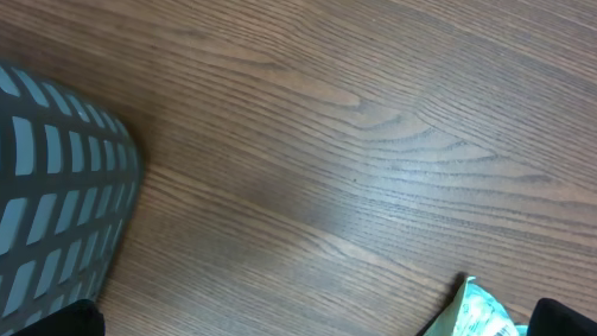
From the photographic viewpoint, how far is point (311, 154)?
0.34 m

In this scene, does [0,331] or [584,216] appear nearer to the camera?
[0,331]

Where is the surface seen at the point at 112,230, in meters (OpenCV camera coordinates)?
(-0.142, 0.048, 0.293)

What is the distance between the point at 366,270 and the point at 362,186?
0.248 ft

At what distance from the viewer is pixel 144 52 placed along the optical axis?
346 millimetres

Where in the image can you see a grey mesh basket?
[5, 197]

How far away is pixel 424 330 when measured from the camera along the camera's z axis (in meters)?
0.34

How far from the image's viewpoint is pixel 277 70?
1.130 feet

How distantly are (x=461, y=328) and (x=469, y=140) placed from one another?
0.16m

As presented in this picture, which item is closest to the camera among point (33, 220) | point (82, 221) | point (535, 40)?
point (33, 220)

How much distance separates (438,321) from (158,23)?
1.191 ft

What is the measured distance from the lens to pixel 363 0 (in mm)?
343

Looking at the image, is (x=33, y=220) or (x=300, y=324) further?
(x=300, y=324)

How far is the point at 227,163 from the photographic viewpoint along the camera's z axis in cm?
34.5

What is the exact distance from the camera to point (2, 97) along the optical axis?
15.3 cm

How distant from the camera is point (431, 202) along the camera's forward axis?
1.125ft

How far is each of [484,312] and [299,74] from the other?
10.25 inches

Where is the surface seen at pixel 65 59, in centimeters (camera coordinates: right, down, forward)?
(-20.6, -9.5, 34.7)
